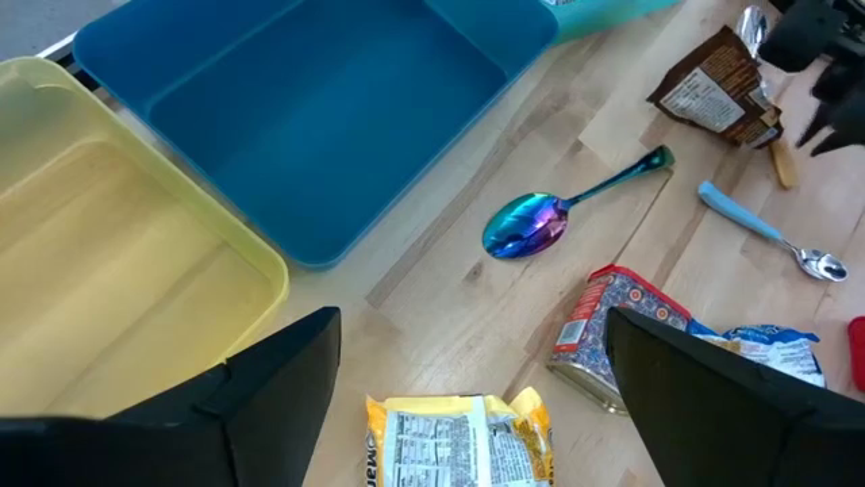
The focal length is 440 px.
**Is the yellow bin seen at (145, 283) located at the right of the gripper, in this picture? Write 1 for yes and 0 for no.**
0

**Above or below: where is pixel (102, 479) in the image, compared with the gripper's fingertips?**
Below.

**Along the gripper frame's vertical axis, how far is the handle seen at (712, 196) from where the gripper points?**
1.3 in down.

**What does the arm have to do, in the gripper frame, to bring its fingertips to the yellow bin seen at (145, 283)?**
7.4 in to the left; 2.2 in down; 5.7 in forward.

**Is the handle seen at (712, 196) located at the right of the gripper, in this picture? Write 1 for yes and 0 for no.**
1

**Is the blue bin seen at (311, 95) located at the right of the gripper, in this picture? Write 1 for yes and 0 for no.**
0

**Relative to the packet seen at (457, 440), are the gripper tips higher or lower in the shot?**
Higher.

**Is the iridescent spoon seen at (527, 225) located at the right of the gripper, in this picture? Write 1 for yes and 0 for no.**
1

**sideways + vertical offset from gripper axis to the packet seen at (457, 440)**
0.1 in to the right; 5.4 in down.

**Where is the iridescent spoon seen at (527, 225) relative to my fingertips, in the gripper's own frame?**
2.2 in to the right; 1.5 in down; 8.3 in forward.

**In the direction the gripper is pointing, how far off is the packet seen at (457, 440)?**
4.1 in.

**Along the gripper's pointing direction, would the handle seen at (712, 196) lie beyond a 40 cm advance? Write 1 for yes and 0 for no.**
0

